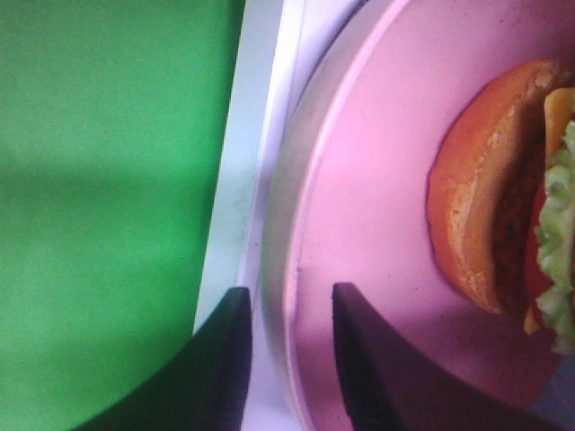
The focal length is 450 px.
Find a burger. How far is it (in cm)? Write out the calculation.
Location: (490, 189)
Edges: (500, 75), (500, 312)
Size in the image = 312 - 75 = 237 px
True size ≈ 9.6 cm
Depth = focal length * true size / size in the image = 450 * 9.6 / 237 = 18.2 cm
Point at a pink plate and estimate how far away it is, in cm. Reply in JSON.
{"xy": [359, 180], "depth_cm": 16.3}
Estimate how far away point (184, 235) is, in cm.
19.0
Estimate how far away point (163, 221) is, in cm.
18.4
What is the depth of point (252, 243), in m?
0.150
